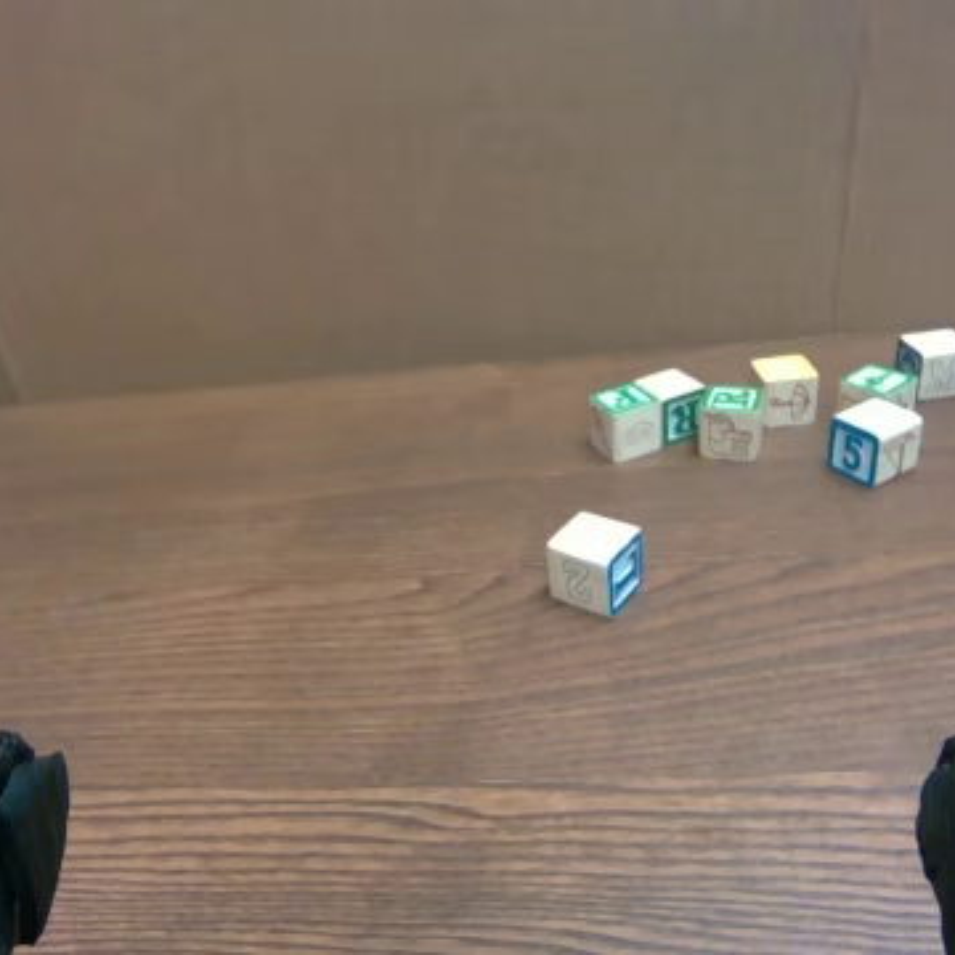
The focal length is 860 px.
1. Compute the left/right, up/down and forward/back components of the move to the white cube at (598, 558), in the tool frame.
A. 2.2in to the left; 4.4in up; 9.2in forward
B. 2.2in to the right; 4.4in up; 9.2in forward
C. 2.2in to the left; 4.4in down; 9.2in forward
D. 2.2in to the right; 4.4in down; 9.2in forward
D
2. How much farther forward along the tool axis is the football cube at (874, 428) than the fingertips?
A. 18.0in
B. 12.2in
B
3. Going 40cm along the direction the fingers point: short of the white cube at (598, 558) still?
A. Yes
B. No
B
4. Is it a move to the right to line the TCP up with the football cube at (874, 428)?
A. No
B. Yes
B
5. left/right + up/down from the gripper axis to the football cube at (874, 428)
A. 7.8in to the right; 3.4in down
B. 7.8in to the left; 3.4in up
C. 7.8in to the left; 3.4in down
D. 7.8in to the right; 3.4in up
A
